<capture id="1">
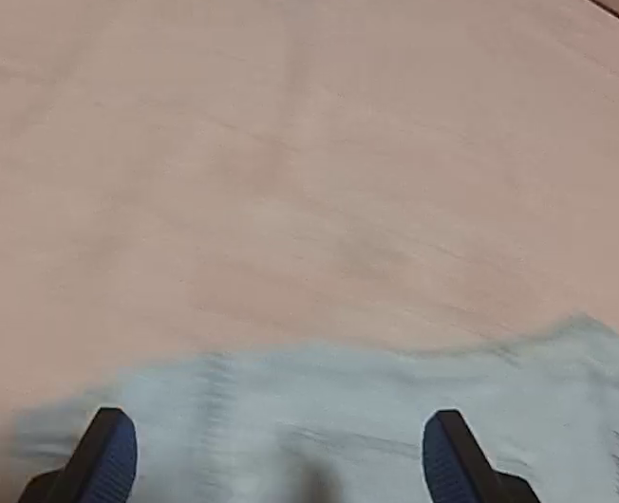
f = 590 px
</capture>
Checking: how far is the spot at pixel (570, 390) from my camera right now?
24.1 centimeters
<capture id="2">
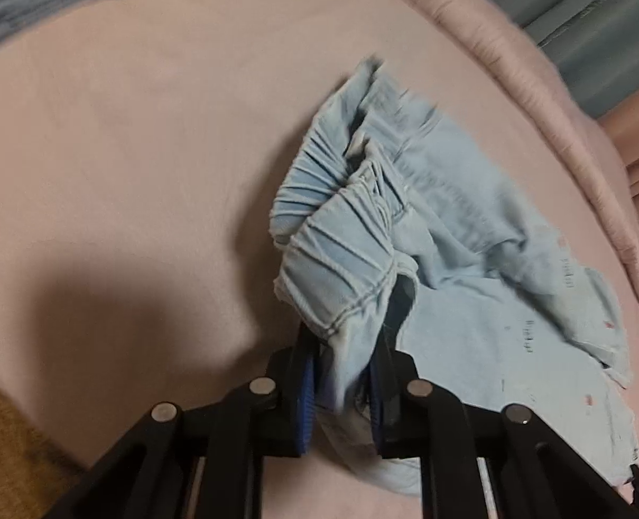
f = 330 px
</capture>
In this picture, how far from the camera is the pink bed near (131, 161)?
12.7 centimeters
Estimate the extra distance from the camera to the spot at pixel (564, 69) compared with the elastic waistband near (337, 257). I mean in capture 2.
75.3 centimeters
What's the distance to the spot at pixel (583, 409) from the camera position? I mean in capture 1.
23.2 centimeters
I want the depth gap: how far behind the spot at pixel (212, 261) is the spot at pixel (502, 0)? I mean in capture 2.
64.7 centimeters
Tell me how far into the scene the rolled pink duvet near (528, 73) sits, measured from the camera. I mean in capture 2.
48.1 centimeters
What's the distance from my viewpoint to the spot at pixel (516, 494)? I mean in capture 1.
8.6 centimeters
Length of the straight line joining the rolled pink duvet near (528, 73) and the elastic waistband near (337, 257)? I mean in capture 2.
67.3 centimeters
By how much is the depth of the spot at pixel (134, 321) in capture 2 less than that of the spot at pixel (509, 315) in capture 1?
15.3 centimeters
